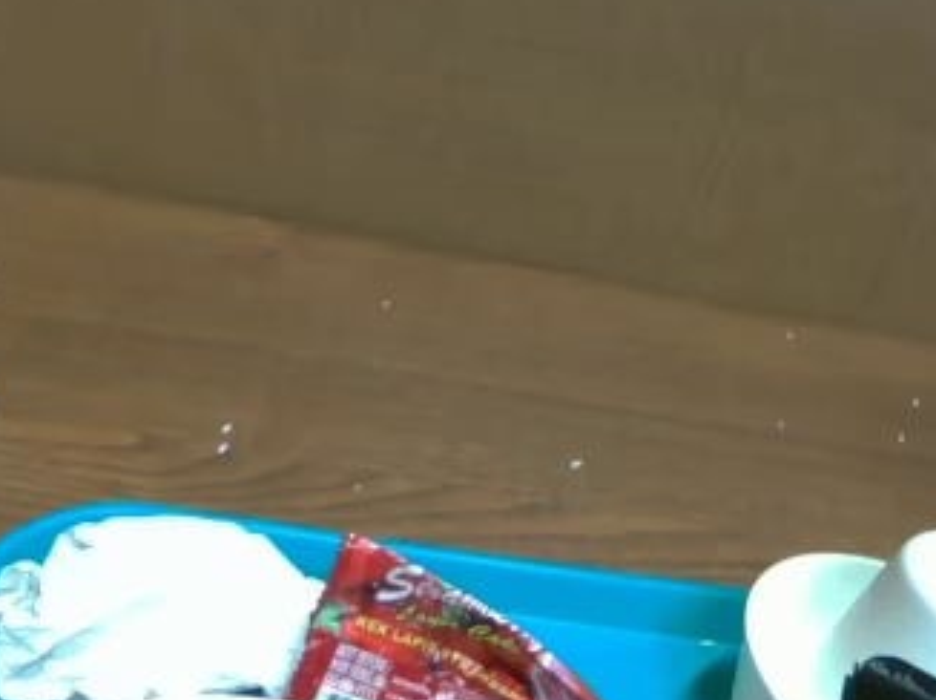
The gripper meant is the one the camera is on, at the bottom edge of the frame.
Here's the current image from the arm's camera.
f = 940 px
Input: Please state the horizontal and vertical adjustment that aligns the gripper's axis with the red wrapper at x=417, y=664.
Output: right: 0.6 centimetres; down: 13.2 centimetres
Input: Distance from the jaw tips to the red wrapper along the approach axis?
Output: about 14.2 centimetres
